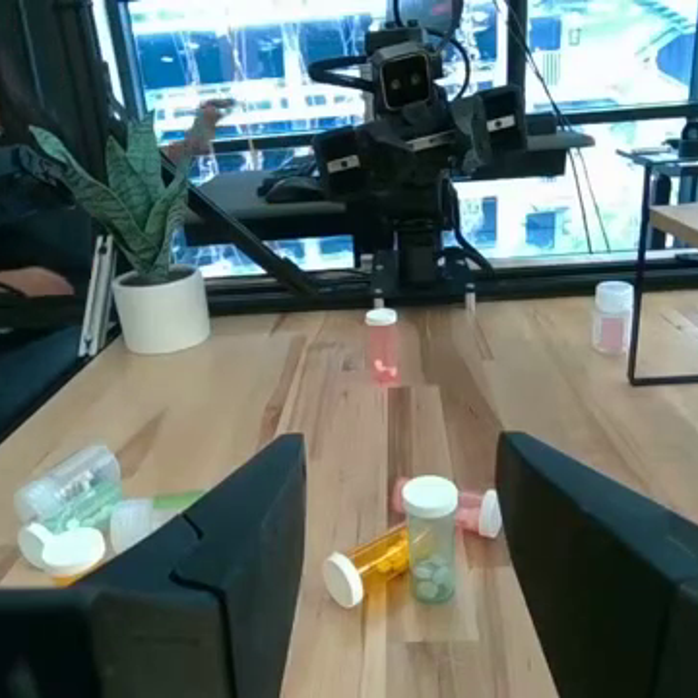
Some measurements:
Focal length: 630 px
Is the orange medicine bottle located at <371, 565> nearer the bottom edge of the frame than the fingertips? Yes.
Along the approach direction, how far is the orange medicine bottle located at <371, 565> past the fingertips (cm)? Approx. 17.1cm.
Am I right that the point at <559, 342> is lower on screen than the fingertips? No.
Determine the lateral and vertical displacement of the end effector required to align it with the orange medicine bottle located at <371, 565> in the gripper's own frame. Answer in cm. Left: 0.2cm and down: 16.3cm.
